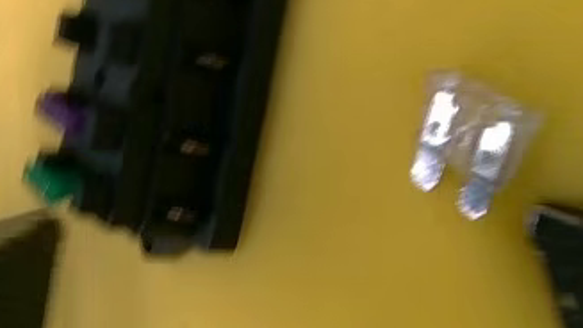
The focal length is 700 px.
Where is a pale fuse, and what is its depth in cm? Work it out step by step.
Location: (468, 148)
Opposite edges: (424, 123), (512, 170)
Apparent size = sqrt((512 - 424)**2 + (170 - 123)**2) = 100 px
Real size ~ 1.6 cm
Depth = focal length * real size / apparent size = 700 * 1.6 / 100 = 11.2 cm
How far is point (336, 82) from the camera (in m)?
0.13
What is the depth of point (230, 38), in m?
0.14
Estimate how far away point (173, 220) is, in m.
0.15
